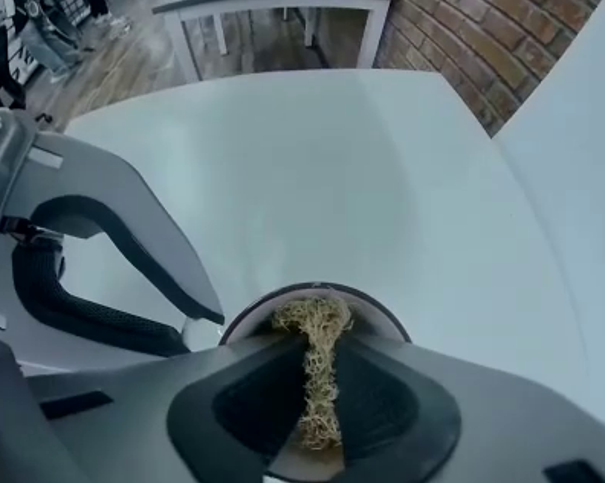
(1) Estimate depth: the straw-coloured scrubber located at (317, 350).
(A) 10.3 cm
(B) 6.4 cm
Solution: A
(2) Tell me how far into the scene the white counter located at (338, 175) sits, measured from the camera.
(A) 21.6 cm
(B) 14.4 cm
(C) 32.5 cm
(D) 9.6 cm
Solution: A
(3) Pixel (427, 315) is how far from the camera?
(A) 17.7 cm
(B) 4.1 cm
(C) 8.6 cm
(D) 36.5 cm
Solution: A
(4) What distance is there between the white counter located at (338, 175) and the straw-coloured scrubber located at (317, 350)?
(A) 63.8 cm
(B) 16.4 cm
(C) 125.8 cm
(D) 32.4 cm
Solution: B
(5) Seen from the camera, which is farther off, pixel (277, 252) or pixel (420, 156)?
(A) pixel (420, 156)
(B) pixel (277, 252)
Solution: A
